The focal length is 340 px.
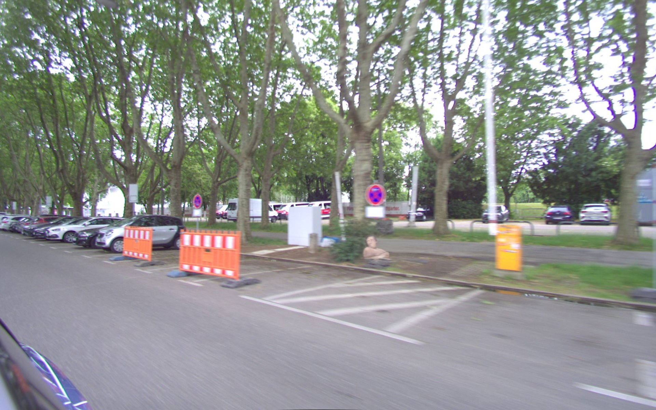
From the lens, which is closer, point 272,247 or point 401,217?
point 401,217

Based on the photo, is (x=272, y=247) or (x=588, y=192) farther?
(x=588, y=192)

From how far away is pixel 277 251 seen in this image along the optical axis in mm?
13726

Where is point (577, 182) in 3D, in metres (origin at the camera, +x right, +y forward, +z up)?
(21.75, 29.10, 1.80)

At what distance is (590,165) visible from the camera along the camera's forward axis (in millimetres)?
27523

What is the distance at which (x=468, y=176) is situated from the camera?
114 ft

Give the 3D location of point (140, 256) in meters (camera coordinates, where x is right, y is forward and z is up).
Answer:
(-5.68, 10.59, -1.58)

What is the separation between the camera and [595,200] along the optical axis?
95.4 feet

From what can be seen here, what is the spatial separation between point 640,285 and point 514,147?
87.4ft

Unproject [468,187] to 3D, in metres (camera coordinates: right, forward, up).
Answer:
(15.12, 35.29, 1.61)

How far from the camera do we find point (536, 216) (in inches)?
1342

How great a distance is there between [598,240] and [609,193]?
65.2 ft

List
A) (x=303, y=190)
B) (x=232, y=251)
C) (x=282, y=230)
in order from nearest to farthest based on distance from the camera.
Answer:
(x=232, y=251)
(x=282, y=230)
(x=303, y=190)

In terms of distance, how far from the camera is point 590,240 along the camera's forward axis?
1333 cm

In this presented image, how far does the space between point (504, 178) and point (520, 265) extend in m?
30.5

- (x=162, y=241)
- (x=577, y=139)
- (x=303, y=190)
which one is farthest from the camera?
(x=303, y=190)

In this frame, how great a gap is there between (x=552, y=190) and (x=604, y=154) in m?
4.67

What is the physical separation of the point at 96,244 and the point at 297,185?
1794 inches

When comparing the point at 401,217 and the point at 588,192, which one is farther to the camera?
the point at 588,192

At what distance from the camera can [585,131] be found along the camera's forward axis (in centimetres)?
2727

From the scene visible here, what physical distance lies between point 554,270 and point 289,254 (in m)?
8.39

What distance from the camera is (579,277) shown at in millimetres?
7975

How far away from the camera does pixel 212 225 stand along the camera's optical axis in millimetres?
30826
